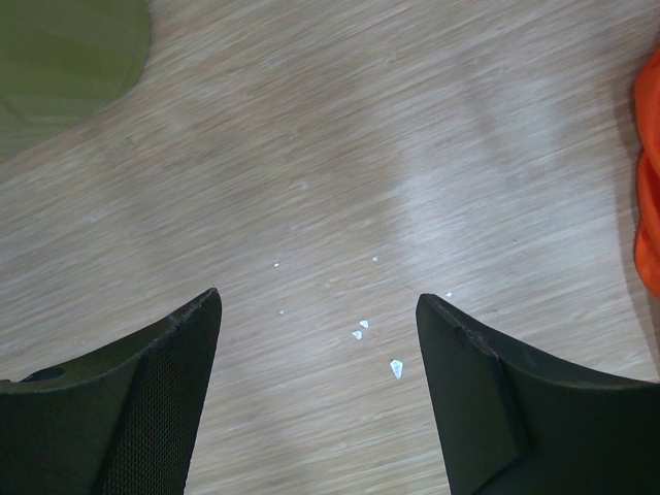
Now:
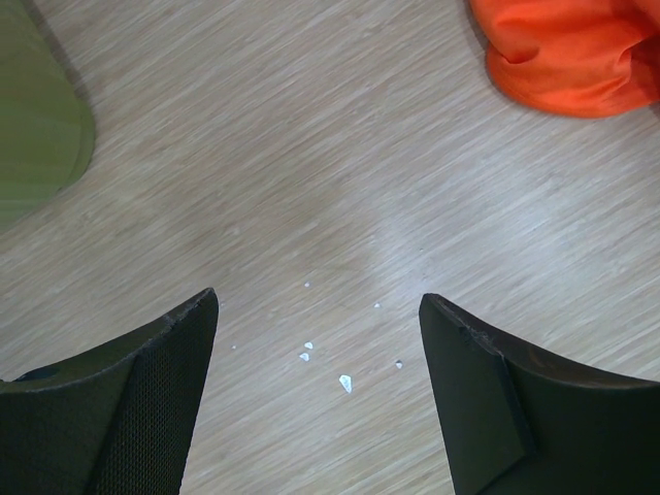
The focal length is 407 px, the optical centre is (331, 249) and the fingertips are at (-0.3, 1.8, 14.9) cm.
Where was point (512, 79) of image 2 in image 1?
out of view
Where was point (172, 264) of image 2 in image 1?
[225, 211]
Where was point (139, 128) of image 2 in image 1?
[204, 40]
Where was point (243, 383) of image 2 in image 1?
[286, 350]
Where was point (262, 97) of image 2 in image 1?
[363, 23]
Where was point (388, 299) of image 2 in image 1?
[464, 290]
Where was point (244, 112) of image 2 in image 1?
[337, 40]
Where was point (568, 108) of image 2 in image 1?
out of view
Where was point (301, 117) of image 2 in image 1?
[407, 56]
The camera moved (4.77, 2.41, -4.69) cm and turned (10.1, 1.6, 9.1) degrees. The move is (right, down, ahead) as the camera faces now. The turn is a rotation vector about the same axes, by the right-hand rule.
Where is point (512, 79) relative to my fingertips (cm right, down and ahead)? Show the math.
In image 1: out of view, so can't triangulate
Depth ≈ 29.5 cm
Right of the camera ≈ 13.3 cm
Down from the camera ≈ -12.5 cm
From the fingertips = (right, down, depth) - fingertips = (13.3, -12.5, 29.5) - (-0.3, 1.8, 14.9) = (13.6, -14.3, 14.6) cm
If I closed now, would that point be between the fingertips? no
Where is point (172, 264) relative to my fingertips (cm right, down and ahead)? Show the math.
In image 1: (225, 211)
Lens distortion: small
With the camera's turn undone = (225, 211) rotated by (-10.1, -1.6, -9.1) degrees = (213, 301)
Disparity in x = 213 - 172 = 41 px
Pixels from centre = 213 - 331 = -118 px
Depth = (focal length × move right - pixels from centre × move ahead) / disparity = (407 × 4.77 - (-118) × (-4.69)) / 41 = (1941.39 - 553.42) / 41 = 1387.97 / 41 = 33.9 cm
Right of the camera = (x - centre x) × depth / focal length = (172 - 331) × 33.9 / 407 = -13.2 cm
Down from the camera = (y - centre y) × depth / focal length = (264 - 249) × 33.9 / 407 = 1.2 cm
From the fingertips = (right, down, depth) - fingertips = (-13.2, 1.2, 33.9) - (-0.3, 1.8, 14.9) = (-12.9, -0.6, 19.0) cm
If I closed now, would that point be between the fingertips? no
